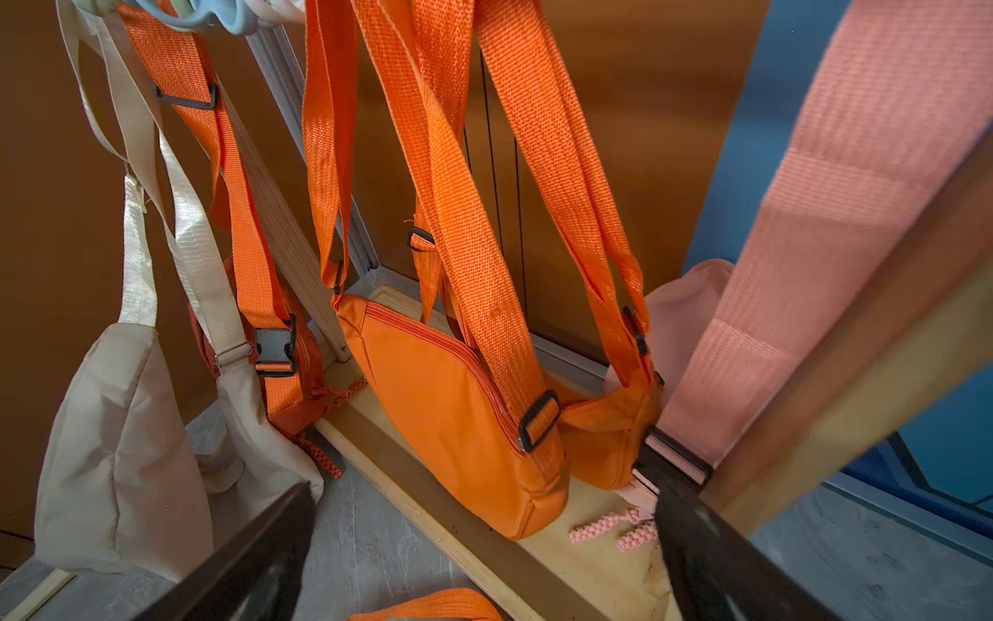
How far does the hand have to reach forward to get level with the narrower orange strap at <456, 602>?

13 cm.

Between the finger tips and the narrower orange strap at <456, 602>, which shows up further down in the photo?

The narrower orange strap at <456, 602>.

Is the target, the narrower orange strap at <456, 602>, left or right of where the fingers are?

Left.

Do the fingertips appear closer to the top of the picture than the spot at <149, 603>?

Yes.

